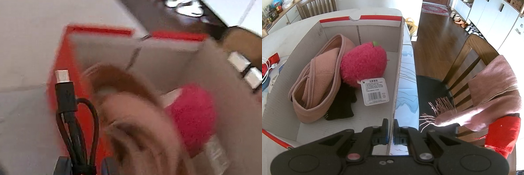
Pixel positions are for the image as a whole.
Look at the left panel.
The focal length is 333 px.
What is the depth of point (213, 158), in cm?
36.9
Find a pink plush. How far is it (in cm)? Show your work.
Pixel: (190, 117)
Opposite edges: (180, 87), (208, 142)
Span in pixels = sqrt((208 - 180)**2 + (142 - 87)**2) = 62 px
Physical span ~ 7.3 cm
Distance from the camera = focal length * physical span / span in pixels = 333 * 7.3 / 62 = 39.2 cm
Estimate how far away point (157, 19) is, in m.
2.290
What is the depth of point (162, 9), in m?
2.429
